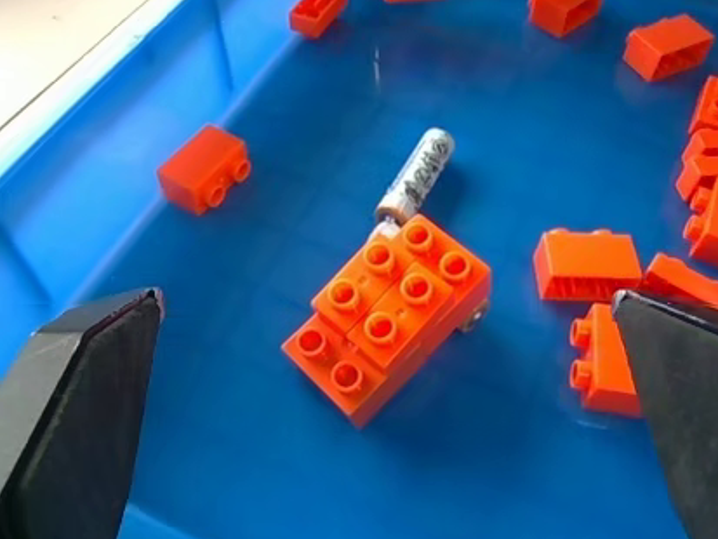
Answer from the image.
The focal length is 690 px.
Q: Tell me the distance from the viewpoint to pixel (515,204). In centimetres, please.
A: 24.4 centimetres.
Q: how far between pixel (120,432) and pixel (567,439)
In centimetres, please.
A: 14.7 centimetres.
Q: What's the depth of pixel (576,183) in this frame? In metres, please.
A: 0.250 metres.
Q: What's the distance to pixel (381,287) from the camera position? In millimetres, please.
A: 190 millimetres.
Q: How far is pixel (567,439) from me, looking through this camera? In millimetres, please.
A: 196 millimetres.
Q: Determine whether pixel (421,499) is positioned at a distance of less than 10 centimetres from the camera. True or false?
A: False.
